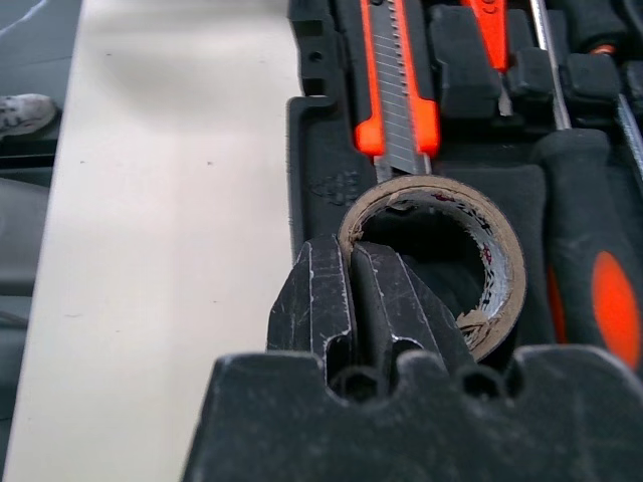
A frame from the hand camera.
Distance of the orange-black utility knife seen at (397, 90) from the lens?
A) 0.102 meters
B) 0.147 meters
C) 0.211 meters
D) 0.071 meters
B
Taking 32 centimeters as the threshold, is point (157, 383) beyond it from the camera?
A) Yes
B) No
B
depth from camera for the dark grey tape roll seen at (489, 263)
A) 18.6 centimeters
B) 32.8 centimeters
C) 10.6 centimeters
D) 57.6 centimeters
C
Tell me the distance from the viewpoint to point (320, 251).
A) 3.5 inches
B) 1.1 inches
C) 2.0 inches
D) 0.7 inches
A
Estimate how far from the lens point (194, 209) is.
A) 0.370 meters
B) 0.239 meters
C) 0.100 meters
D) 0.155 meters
D
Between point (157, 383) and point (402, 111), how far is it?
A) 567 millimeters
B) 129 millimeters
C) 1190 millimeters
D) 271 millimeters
B
